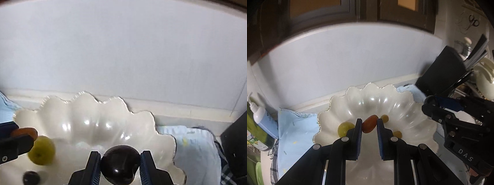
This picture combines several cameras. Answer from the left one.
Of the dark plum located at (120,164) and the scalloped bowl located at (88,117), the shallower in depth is the dark plum.
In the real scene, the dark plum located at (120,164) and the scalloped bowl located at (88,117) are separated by 21.2 cm, point to point.
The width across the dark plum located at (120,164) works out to 2.5 cm.
